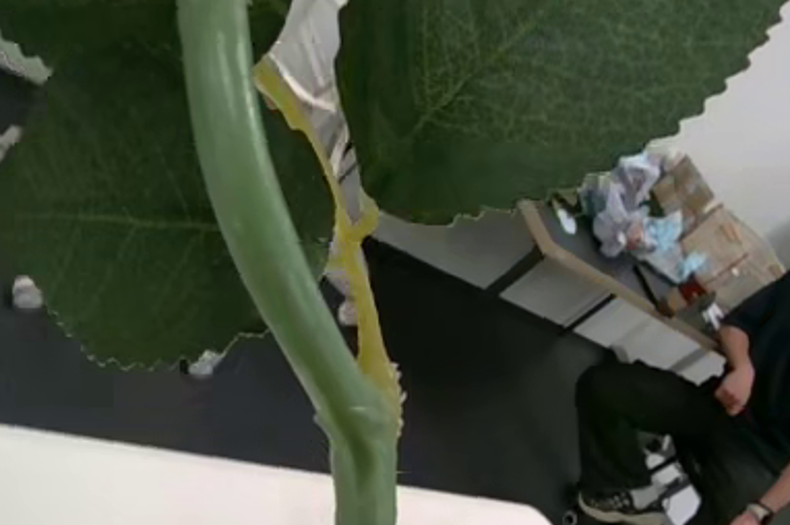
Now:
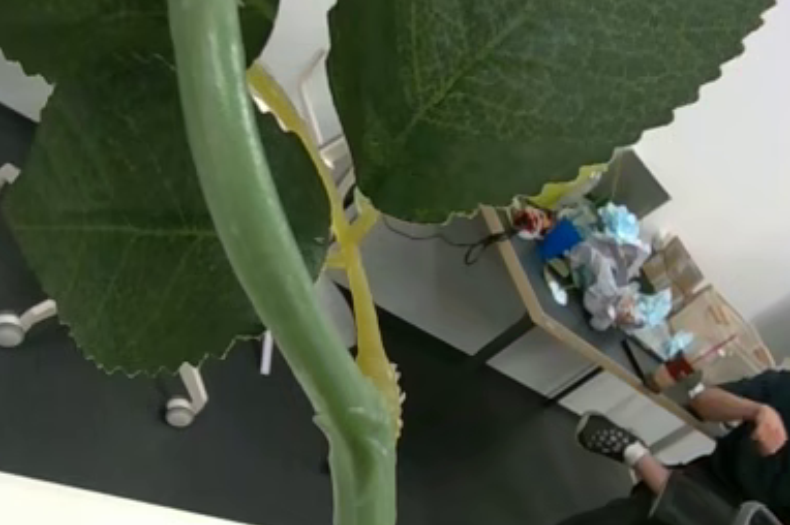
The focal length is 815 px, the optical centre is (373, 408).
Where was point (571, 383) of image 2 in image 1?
[585, 311]
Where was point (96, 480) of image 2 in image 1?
[125, 434]
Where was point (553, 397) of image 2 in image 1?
[567, 326]
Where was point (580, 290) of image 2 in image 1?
[589, 217]
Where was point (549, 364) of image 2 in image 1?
[561, 293]
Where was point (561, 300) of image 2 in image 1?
[570, 229]
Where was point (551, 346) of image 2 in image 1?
[562, 275]
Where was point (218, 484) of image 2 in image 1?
[242, 431]
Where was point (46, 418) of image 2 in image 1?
[72, 377]
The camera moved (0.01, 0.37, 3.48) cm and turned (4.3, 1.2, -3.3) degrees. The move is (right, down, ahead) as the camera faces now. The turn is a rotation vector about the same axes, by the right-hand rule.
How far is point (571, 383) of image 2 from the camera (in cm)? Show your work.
Match in image 1: (585, 311)
Lens distortion: small
Corrected for the turn = (585, 311) rotated by (-4.3, -1.2, 3.3) degrees = (569, 385)
Shift in x = 569 − 571 = -2 px, too small to triangulate
Depth ≈ 367.5 cm
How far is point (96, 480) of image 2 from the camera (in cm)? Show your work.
Match in image 1: (125, 434)
Lens distortion: small
Corrected for the turn = (125, 434) rotated by (-4.3, -1.2, 3.3) degrees = (102, 481)
Shift in x = 102 − 96 = 6 px, too small to triangulate
Depth ≈ 157.1 cm
